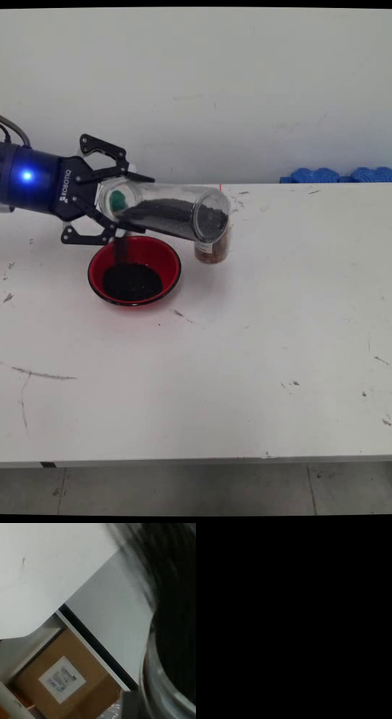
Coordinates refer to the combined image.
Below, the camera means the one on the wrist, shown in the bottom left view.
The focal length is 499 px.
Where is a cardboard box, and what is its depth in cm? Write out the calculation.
Pixel: (63, 675)
Edges: (40, 654), (95, 717)
Apparent span = √((95 - 40)² + (717 - 654)²) = 84 px
True span ≈ 23.4 cm
Distance from the camera = focal length × true span / apparent span = 499 × 23.4 / 84 = 139.0 cm
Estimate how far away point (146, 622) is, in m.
1.21
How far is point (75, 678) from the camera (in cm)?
137.6
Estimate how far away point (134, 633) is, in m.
1.22
